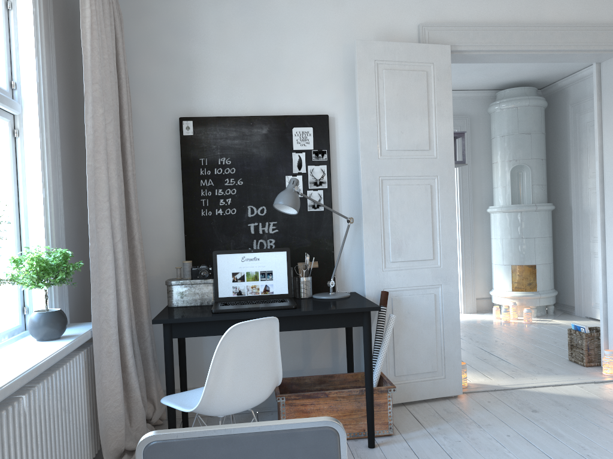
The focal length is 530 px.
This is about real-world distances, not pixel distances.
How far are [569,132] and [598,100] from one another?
2.57 meters

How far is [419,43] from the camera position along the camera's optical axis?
11.3 feet

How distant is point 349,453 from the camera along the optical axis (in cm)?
276

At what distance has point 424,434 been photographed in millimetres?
2962

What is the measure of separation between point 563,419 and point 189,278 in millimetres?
2342

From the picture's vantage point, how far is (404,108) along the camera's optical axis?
134 inches

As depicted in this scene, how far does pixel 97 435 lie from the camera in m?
2.63

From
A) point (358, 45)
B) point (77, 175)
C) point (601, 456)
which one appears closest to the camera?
point (601, 456)

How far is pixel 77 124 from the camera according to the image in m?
3.01

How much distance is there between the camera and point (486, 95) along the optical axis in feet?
22.0

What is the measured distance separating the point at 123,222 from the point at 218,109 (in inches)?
39.9

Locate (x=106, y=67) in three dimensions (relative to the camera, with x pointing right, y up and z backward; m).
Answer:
(-1.01, 0.87, -2.67)

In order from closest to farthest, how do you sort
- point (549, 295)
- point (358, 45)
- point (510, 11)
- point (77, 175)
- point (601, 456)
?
point (601, 456), point (77, 175), point (358, 45), point (510, 11), point (549, 295)

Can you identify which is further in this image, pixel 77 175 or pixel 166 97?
pixel 166 97

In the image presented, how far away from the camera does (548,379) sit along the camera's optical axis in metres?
3.84

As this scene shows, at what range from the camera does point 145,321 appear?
10.0ft

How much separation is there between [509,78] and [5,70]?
17.8ft

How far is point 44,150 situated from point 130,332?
1026 millimetres

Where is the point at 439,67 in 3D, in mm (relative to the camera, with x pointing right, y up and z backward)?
(869, 1125, -3477)

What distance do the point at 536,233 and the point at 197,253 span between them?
174 inches

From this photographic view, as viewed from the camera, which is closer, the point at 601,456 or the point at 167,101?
the point at 601,456

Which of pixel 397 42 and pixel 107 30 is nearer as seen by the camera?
pixel 107 30

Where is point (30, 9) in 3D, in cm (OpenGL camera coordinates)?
(-126, 105, -242)
